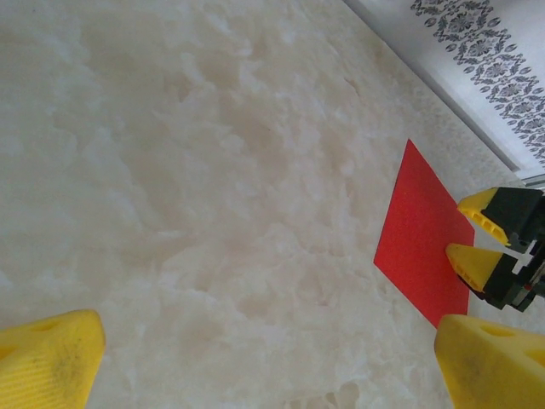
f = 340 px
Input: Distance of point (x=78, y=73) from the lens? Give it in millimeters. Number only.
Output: 190
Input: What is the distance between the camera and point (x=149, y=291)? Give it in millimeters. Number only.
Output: 189
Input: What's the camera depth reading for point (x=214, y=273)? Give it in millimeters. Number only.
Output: 216
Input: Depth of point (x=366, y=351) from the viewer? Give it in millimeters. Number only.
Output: 291
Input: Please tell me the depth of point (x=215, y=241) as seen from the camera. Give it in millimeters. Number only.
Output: 222
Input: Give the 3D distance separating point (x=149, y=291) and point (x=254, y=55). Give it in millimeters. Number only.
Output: 208
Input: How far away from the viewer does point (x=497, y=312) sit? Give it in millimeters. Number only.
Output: 490
